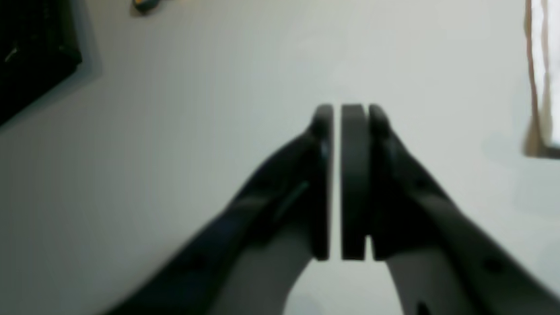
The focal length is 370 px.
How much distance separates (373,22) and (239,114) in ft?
0.42

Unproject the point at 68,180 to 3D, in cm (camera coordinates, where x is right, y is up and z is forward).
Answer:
(-16.1, -1.8, 31.9)

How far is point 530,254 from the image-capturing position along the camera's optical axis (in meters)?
0.16

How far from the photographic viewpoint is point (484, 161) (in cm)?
19.4

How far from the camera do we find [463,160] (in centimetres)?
19.9

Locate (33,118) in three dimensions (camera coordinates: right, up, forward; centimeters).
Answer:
(-22.7, 3.7, 38.8)

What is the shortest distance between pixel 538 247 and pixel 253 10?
0.985 feet

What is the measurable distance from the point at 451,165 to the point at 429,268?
0.15m

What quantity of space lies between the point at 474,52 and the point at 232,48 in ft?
0.66

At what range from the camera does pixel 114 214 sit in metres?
0.28

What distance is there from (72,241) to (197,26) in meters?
0.21

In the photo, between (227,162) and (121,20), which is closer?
(227,162)

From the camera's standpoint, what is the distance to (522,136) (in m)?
0.19

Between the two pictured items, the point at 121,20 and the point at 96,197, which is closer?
the point at 96,197

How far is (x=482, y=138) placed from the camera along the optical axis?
0.658 ft

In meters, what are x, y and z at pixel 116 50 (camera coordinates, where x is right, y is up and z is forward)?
(-0.158, 0.106, 0.394)

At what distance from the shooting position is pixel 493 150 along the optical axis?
195 millimetres

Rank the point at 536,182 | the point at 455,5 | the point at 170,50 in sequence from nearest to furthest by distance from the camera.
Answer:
the point at 536,182 < the point at 455,5 < the point at 170,50

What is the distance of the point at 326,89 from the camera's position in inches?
10.43

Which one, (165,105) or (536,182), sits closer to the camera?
(536,182)

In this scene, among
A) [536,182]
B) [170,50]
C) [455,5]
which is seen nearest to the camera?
[536,182]

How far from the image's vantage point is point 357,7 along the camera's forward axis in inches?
11.72

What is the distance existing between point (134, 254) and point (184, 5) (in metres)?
0.26
